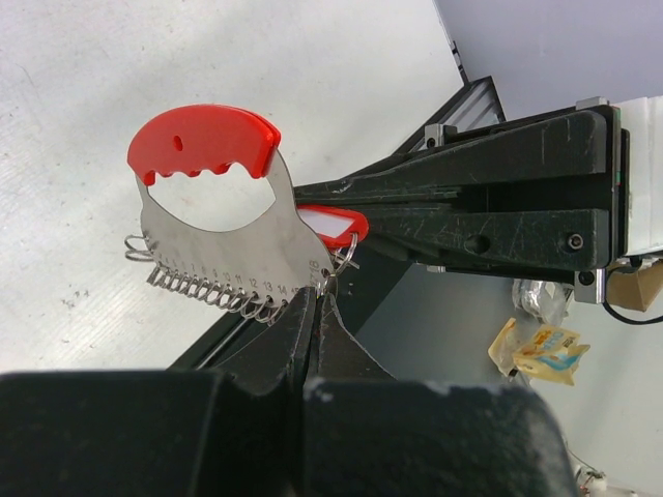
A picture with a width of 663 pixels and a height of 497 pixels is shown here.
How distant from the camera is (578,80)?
0.648 metres

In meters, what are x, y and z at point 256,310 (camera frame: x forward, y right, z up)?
(0.186, -0.033, -0.026)

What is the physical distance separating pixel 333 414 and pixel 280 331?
0.071 meters

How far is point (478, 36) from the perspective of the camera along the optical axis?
700 mm

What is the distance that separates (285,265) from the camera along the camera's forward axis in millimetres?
171

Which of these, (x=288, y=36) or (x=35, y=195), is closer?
(x=35, y=195)

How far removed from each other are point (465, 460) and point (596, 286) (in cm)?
14.9

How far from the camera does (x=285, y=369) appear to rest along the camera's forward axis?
7.9cm

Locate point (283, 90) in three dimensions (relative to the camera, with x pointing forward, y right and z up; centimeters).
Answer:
(49.5, -5.6, 19.8)

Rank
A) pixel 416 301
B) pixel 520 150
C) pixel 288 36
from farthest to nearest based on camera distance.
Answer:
pixel 416 301 → pixel 288 36 → pixel 520 150

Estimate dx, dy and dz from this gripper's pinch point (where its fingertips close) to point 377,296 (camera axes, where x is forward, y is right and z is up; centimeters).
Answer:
(46.4, 7.8, -4.8)

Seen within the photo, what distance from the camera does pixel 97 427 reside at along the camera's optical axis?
31 millimetres

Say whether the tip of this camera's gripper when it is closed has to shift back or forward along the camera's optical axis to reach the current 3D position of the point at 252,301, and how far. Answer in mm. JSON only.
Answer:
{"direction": "forward", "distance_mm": 37}

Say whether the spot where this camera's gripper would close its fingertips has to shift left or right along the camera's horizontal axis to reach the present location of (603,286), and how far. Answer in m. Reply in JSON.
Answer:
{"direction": "right", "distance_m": 0.108}

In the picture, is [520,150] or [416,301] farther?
[416,301]

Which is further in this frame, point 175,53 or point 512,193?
point 175,53

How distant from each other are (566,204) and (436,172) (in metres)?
0.050

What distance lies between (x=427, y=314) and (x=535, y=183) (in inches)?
21.80

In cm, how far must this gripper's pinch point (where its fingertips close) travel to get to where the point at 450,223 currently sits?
6.2

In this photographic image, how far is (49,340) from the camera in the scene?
14.46 inches

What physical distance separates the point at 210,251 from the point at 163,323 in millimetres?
272

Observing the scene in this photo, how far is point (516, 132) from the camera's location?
151 millimetres

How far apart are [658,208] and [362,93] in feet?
1.572

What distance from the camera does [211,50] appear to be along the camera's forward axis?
0.439m

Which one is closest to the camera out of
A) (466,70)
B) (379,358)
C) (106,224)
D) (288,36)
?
(106,224)

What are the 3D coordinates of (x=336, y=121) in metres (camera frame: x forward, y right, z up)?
(0.547, 0.009, 0.177)

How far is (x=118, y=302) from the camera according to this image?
0.401m
